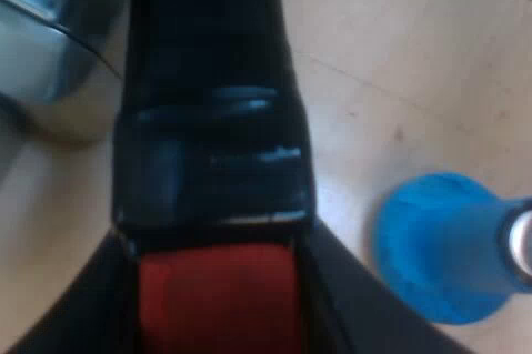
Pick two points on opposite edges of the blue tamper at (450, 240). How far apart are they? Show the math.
Real size ≈ 5.0 cm
Edge pixels: (450, 173), (450, 324)
Size in the image = 324 - 173 = 151 px
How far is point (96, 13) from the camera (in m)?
0.19
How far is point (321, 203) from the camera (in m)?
0.24
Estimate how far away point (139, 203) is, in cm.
8.7
